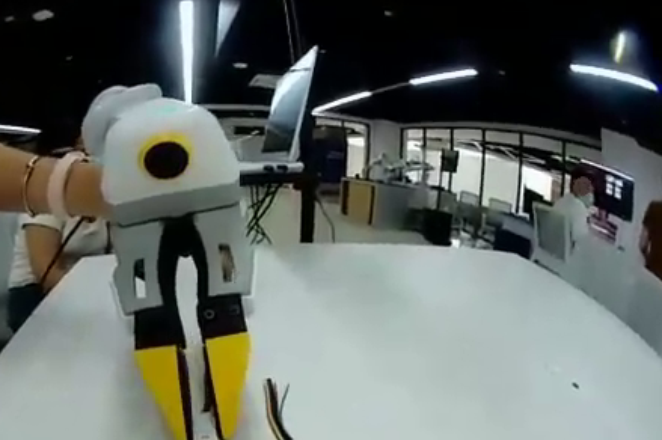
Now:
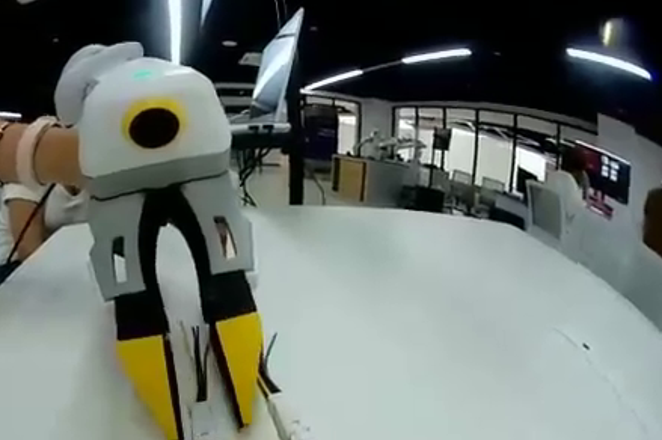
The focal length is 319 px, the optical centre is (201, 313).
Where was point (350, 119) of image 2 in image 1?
[359, 141]
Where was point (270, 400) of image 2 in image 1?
[282, 435]
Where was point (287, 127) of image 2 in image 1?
[300, 167]
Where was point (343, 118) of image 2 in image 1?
[352, 140]
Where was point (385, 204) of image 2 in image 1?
[392, 228]
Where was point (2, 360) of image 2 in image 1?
[39, 393]
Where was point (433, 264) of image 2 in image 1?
[434, 301]
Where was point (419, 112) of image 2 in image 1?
[427, 133]
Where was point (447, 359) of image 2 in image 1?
[437, 397]
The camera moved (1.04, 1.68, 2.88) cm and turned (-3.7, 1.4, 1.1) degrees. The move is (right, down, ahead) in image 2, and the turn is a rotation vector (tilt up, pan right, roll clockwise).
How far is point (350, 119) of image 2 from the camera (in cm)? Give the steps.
Match in image 1: (359, 141)
Lens distortion: too large to triangulate
Depth by eye ≈ 512.7 cm
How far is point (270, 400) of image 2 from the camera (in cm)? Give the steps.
Match in image 1: (282, 435)
Lens distortion: too large to triangulate
Depth by eye ≈ 14.9 cm
